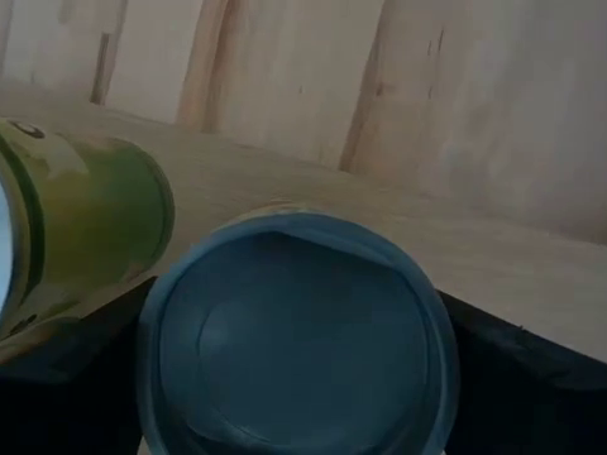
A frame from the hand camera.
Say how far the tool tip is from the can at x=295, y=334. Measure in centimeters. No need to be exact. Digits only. 2
